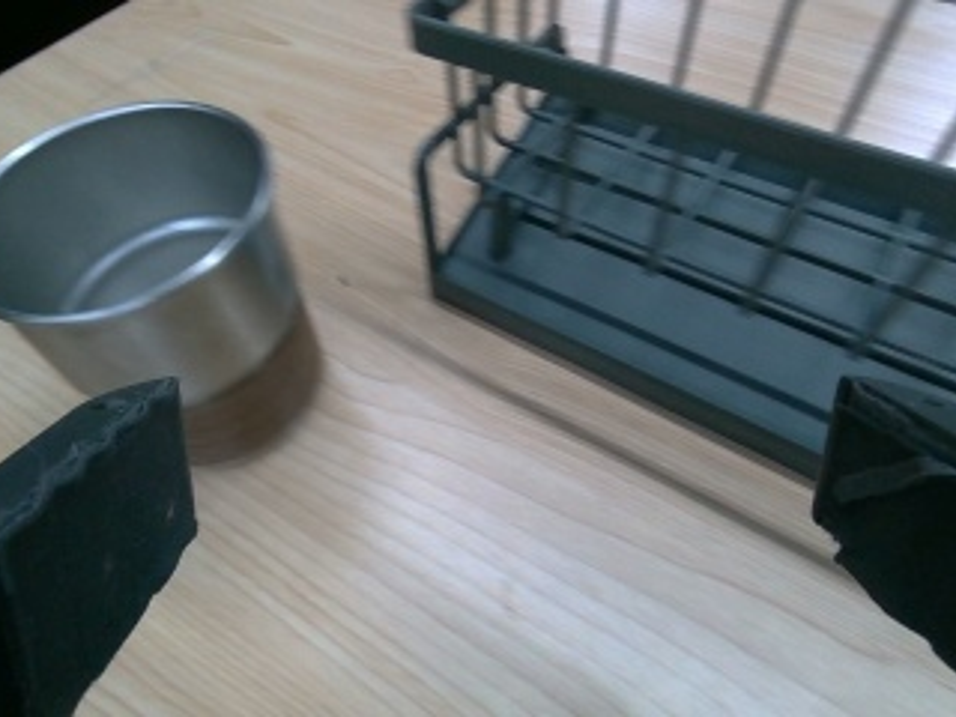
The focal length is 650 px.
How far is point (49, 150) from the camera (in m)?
0.174
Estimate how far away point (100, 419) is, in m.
0.073
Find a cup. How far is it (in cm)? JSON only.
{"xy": [115, 249], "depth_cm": 19.8}
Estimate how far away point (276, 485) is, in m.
0.201
